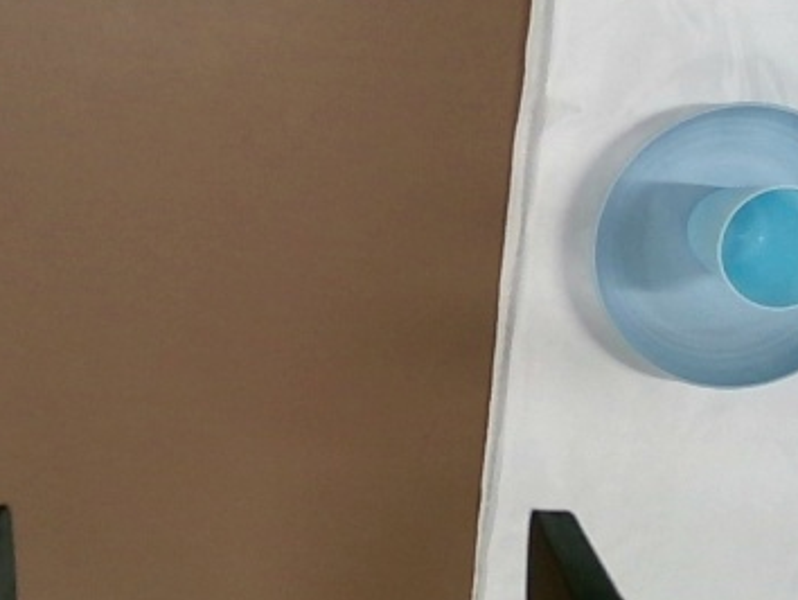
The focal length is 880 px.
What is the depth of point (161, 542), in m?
0.665
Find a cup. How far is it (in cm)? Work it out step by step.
Pixel: (778, 244)
Edges: (767, 188), (767, 307)
Span in the image = 307 − 188 = 119 px
Actual span ≈ 8.0 cm
Depth = focal length × actual span ÷ span in the image = 880 × 8.0 ÷ 119 = 59.2 cm
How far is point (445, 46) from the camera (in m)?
0.600
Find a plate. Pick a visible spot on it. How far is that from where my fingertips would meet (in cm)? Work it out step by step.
Where the fingertips would meet: pixel (270, 561), depth ≈ 16.4 cm
Plate: pixel (652, 294), depth ≈ 61.4 cm
Ahead = object depth − fingertip depth = 61.4 − 16.4 = 45.0 cm
Right of the fingertips ≈ 24.1 cm
Down from the fingertips ≈ -1.7 cm
Straight-line distance = √(ahead² + right² + down²) = √(45.0² + 24.1² + (-1.7)²) = 51.1 cm
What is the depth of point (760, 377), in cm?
61.6
